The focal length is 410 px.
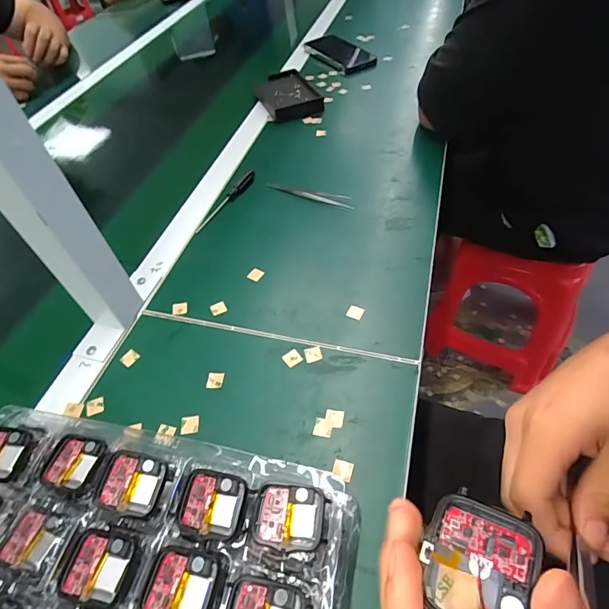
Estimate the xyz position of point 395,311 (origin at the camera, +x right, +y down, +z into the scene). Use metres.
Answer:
(0.094, 0.007, 0.419)

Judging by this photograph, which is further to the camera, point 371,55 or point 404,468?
point 371,55

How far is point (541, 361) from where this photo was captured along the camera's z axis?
1039mm

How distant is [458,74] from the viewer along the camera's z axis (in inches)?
21.74

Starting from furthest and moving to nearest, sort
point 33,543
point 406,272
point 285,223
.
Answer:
point 285,223, point 406,272, point 33,543

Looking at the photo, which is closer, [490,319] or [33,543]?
[33,543]

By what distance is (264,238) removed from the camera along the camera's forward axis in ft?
1.651

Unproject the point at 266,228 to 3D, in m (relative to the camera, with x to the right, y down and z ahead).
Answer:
(-0.048, -0.097, 0.517)

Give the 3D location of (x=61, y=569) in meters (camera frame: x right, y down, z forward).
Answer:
(-0.149, 0.163, 0.249)

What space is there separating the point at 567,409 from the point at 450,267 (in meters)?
0.886

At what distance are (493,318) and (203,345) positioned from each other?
1.120 meters

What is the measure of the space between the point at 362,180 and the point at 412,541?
49.2 cm

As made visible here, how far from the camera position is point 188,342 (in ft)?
1.362

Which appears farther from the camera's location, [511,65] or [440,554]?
[511,65]

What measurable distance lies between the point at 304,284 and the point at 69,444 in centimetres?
26.2

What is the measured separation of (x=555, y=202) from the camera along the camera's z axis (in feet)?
2.379

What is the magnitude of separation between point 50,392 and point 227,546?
24.9 centimetres

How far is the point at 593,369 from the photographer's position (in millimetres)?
243

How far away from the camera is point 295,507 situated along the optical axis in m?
0.255

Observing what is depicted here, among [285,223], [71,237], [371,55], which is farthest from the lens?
[371,55]

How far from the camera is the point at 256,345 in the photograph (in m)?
0.404

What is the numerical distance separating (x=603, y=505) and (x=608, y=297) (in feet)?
5.051

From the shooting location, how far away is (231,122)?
3.693 feet
